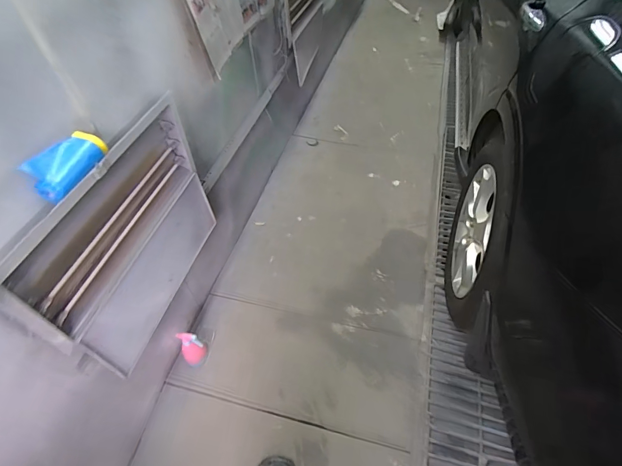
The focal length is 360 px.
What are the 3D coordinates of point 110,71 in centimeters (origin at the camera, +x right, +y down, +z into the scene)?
(-49.0, -39.7, 88.2)

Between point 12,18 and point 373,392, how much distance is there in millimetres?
1410

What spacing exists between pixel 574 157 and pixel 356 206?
1.046 m

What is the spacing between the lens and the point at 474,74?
1.959 m

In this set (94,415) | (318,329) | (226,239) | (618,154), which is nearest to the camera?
(618,154)

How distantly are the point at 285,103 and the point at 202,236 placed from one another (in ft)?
3.684

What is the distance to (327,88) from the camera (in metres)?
2.536

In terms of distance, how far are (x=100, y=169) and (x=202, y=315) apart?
88.0 cm

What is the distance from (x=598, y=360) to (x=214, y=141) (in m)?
1.362

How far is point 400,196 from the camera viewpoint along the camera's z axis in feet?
6.413

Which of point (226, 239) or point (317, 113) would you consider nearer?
point (226, 239)

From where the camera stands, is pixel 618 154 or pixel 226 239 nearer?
pixel 618 154

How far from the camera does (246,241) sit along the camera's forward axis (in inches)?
69.62

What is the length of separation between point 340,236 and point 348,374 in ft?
2.286

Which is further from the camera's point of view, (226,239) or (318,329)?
(226,239)

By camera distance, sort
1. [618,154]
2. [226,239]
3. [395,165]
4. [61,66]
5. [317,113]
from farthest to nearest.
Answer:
1. [317,113]
2. [395,165]
3. [226,239]
4. [618,154]
5. [61,66]

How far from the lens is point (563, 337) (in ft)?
2.600

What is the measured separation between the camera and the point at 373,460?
1180 millimetres

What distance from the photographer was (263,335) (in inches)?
57.29

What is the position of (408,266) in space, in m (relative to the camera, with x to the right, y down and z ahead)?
(0.443, 0.153, 1.634)

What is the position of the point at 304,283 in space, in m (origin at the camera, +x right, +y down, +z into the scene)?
(-0.031, 0.231, 1.640)

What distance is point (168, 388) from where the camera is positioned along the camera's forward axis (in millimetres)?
1350

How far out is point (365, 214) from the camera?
6.297ft
